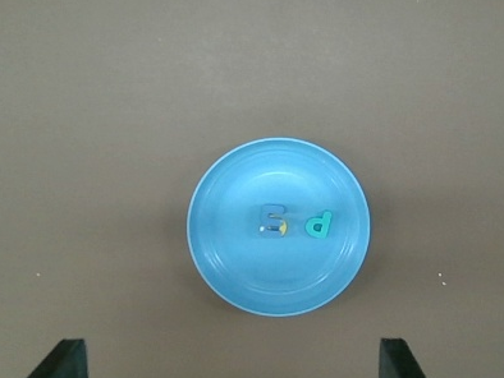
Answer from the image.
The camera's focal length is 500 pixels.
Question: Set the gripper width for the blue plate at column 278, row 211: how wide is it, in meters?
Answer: 0.196 m

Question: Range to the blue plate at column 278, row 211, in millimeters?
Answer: 550 mm

